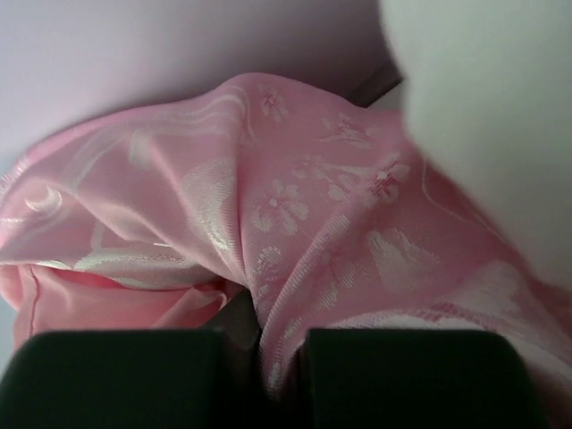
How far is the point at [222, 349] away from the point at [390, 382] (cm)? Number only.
1.6
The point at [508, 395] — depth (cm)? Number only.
3.0
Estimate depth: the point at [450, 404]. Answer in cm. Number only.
2.9
